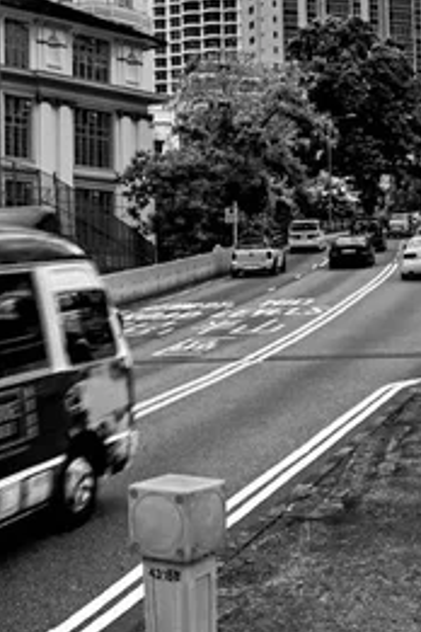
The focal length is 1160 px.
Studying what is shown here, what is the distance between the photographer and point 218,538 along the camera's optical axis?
530cm

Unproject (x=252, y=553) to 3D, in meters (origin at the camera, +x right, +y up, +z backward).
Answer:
(0.30, -1.68, -8.29)

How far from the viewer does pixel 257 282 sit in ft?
140

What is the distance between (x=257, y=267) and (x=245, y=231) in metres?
10.8

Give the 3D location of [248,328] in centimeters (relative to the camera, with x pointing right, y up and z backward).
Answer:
(86, -27, -2660)

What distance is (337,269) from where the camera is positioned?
153 feet

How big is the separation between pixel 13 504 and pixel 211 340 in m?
16.2

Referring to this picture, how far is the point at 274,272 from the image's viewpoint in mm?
45680

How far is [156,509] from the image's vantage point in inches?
203

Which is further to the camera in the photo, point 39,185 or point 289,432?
point 39,185

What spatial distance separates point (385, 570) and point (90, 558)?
7.05 feet

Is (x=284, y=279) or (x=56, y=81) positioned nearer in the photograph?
(x=284, y=279)

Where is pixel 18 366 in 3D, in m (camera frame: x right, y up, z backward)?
(-1.42, -0.37, -8.54)

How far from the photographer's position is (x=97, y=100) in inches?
2165

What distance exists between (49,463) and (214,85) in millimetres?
46491

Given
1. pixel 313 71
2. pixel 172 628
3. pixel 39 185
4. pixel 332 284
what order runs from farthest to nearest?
pixel 313 71, pixel 39 185, pixel 332 284, pixel 172 628

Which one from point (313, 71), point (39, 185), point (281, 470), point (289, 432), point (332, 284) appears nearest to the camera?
point (281, 470)

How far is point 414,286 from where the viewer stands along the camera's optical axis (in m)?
35.8

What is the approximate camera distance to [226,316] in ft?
99.2

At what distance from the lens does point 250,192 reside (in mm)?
53587

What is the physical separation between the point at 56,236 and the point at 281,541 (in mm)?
3258

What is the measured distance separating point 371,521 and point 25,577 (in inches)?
106
